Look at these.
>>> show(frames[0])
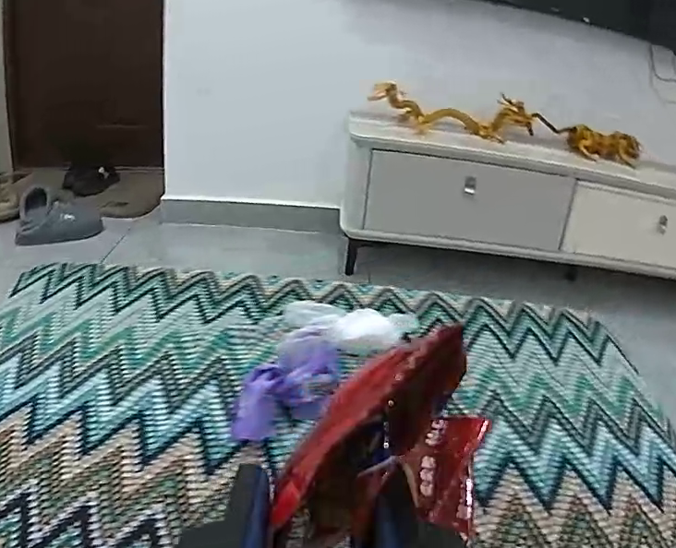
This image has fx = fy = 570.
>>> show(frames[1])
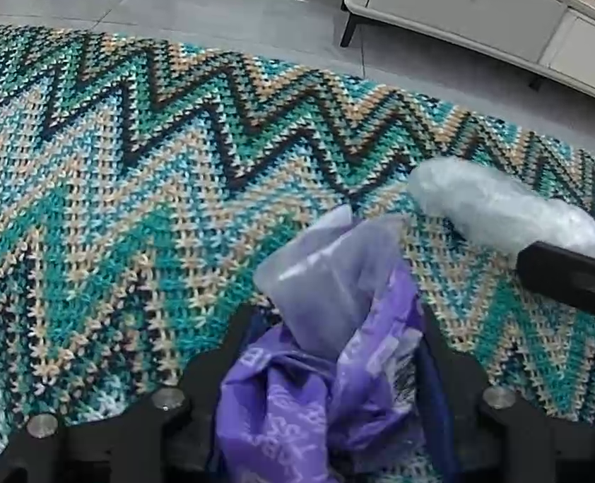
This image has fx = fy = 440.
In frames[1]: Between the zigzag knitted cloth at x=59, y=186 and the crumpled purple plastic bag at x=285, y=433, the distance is 111 mm.
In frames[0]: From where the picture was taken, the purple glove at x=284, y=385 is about 356 mm away.
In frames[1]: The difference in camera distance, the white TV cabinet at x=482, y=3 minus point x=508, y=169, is 827 mm.
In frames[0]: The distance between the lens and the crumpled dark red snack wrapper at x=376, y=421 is 103 mm.
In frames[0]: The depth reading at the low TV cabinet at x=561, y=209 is 1539 mm.
